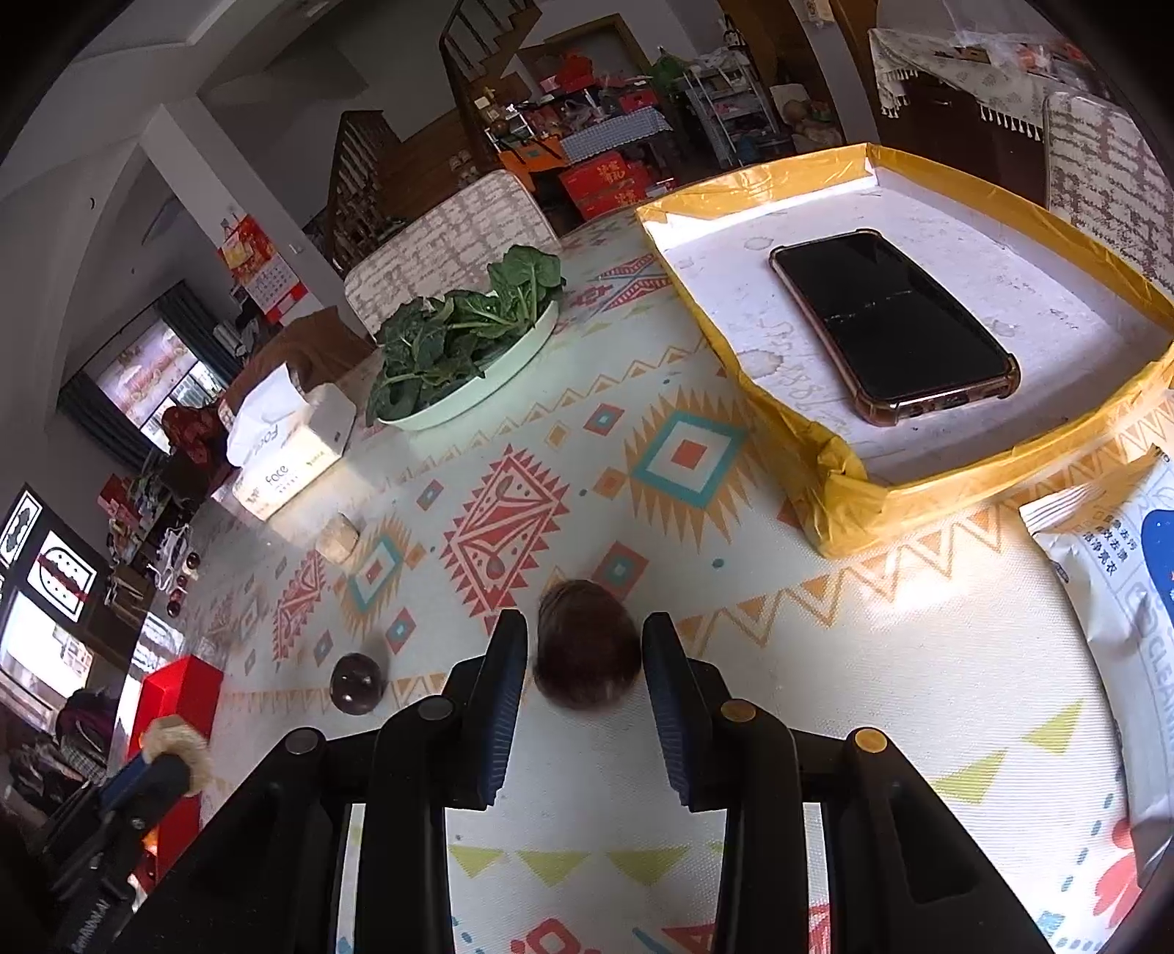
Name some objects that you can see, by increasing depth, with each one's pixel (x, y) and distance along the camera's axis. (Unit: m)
- black smartphone: [903, 346], 0.139 m
- dark round fruit: [357, 684], 0.166 m
- small beige cork: [336, 542], 0.258 m
- green leafy vegetable: [431, 347], 0.266 m
- white plastic packet: [263, 420], 0.368 m
- white tissue box: [268, 481], 0.372 m
- patterned fabric chair: [452, 245], 0.704 m
- red box: [591, 176], 1.625 m
- red box: [630, 191], 1.684 m
- red wall calendar: [252, 258], 1.777 m

